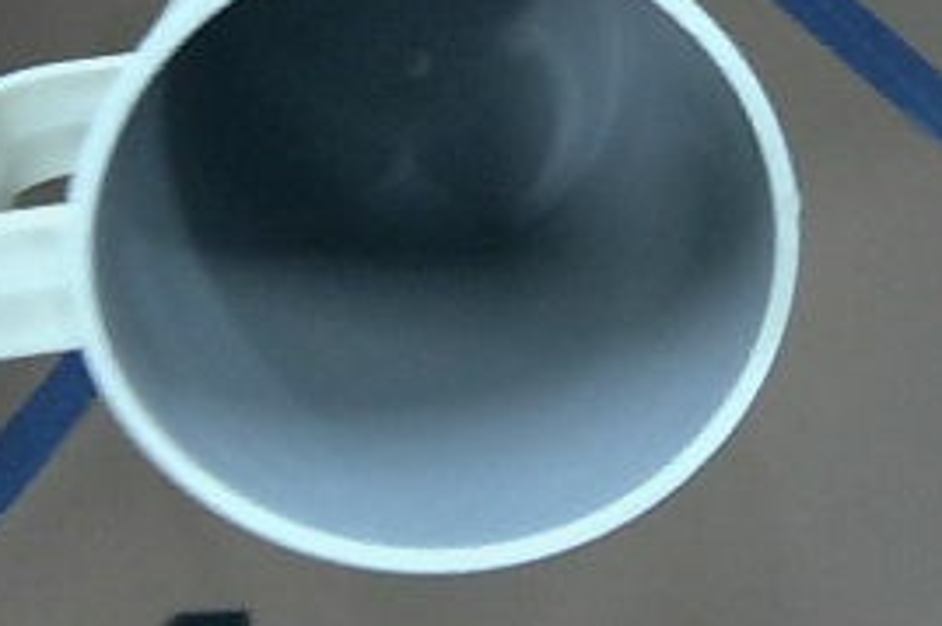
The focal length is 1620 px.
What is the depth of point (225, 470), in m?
0.194
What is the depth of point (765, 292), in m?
0.195
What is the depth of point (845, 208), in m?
0.298
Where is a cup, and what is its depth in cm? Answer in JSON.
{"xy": [411, 253], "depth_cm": 28.2}
